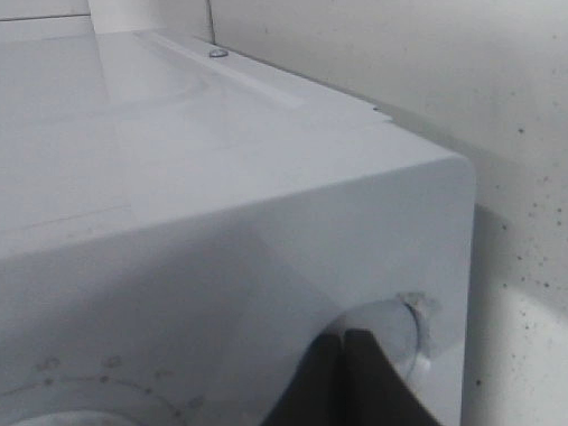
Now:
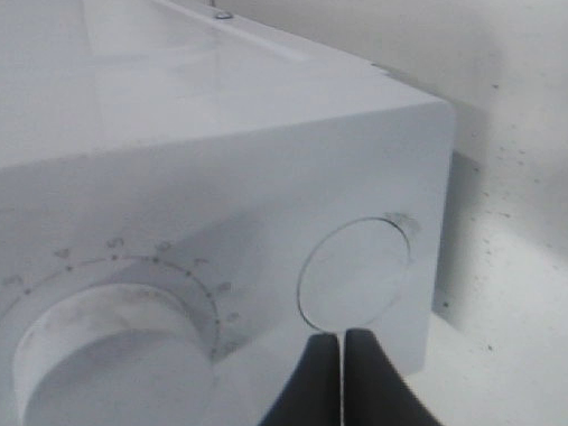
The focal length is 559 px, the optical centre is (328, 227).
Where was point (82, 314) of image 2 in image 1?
out of view
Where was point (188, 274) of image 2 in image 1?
[148, 391]
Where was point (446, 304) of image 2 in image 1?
[479, 382]
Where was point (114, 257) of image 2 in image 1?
[48, 381]
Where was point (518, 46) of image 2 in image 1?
[547, 84]
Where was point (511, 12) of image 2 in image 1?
[536, 45]
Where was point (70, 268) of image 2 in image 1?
out of view
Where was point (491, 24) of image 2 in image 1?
[512, 59]
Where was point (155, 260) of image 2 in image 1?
[103, 379]
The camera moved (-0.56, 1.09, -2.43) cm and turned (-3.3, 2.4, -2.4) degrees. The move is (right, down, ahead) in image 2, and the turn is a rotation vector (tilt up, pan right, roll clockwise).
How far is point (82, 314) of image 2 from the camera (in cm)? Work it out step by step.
In image 1: out of view, so can't triangulate
Estimated depth ≈ 10.7 cm
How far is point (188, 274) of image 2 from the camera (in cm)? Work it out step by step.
In image 1: (148, 391)
Lens distortion: small
Without the rotation = (148, 391) rotated by (3.3, -2.4, 2.4) degrees = (119, 351)
Disparity in y = 351 - 274 = 77 px
Pixels from centre = 351 - 227 = 124 px
Depth = (focal length · move down - pixels from centre · move ahead) / disparity = (559 · 1.09 - 124 · (-2.43)) / 77 = (609.31 - (-301.32)) / 77 = 910.63 / 77 = 11.8 cm
